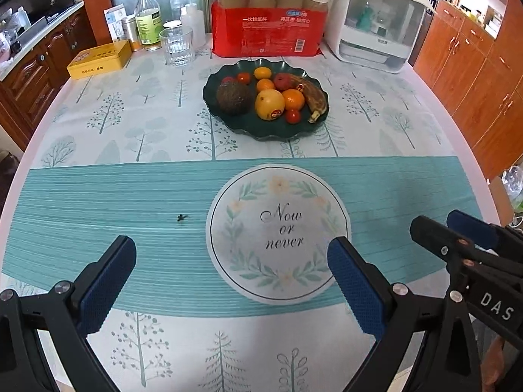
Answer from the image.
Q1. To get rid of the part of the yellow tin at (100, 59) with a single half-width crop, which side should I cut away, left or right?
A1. Left.

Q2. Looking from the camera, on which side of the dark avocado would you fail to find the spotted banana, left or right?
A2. Left.

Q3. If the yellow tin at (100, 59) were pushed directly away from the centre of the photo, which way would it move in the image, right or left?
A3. Left.

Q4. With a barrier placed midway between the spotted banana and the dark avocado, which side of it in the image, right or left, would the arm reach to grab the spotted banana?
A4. Right.

